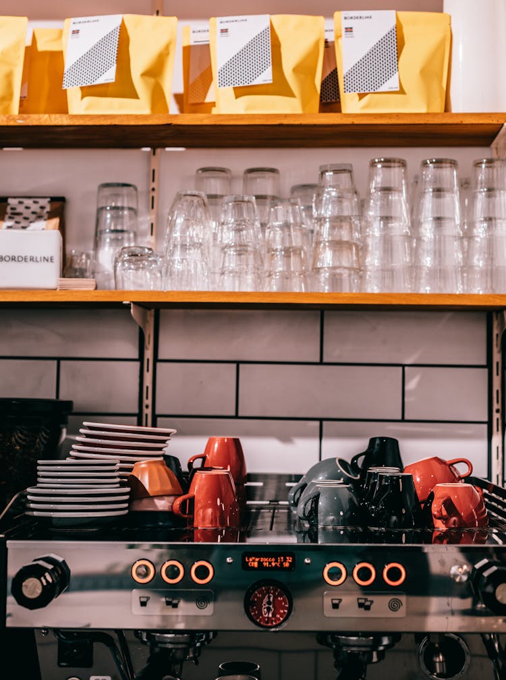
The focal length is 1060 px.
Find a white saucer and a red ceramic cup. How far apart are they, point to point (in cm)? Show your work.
White saucer: pixel (76, 506), depth ≈ 148.4 cm
Red ceramic cup: pixel (435, 474), depth ≈ 161.5 cm
Gap across the image ≈ 52.5 cm
Depth gap = 161.5 - 148.4 = 13.1 cm
Total distance = √(gap across the image² + depth gap²) = √(52.5² + 13.1²) = 54.1 cm
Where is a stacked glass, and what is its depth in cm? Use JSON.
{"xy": [387, 229], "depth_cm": 168.5}
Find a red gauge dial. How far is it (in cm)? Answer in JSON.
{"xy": [268, 604], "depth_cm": 140.0}
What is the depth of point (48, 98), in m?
1.816
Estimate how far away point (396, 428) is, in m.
1.862
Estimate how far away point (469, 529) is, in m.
1.502
